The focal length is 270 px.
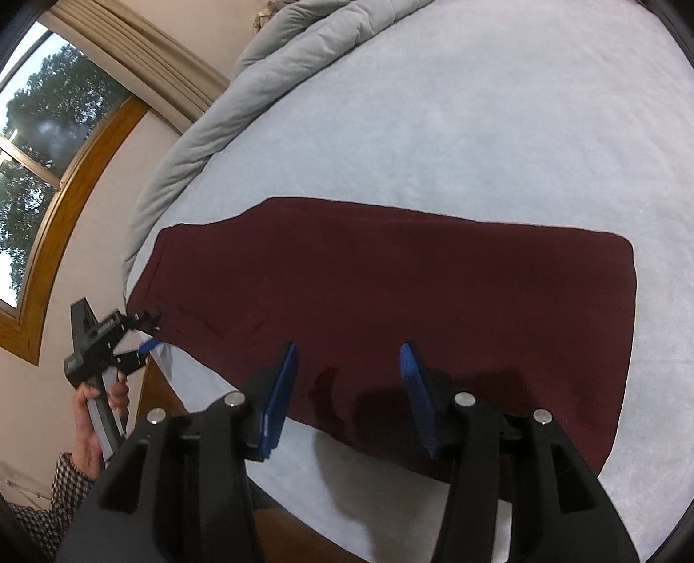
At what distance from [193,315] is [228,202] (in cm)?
24.2

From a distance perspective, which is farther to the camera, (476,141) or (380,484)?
(476,141)

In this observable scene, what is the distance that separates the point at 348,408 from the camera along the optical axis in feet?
0.541

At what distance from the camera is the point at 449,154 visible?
23.8cm

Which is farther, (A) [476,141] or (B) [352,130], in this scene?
(B) [352,130]

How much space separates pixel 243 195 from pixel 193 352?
0.883 ft

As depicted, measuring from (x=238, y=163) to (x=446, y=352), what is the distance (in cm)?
53.3

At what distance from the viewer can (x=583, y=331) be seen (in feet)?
0.335

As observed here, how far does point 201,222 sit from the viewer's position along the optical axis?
455 millimetres

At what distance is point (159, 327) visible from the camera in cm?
31.2

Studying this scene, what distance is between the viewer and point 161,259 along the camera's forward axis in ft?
1.190

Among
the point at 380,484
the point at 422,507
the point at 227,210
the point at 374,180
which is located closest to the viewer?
the point at 422,507

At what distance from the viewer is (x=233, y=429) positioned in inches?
2.51

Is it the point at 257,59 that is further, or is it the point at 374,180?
the point at 257,59

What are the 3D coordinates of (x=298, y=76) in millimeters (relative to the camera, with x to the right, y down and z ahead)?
(-124, -519, 542)

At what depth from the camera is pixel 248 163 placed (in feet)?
1.532

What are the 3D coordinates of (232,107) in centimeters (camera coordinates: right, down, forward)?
(-28.7, -43.3, 53.6)

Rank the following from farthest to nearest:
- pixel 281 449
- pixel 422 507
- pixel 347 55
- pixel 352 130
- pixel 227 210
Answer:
pixel 347 55 > pixel 227 210 > pixel 352 130 > pixel 281 449 > pixel 422 507

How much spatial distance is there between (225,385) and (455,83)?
478mm

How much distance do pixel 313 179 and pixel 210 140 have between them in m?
0.442

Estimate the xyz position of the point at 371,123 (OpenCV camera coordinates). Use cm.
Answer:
(3.2, -21.6, 32.8)

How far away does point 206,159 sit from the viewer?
1.947 ft

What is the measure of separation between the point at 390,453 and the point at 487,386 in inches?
2.80
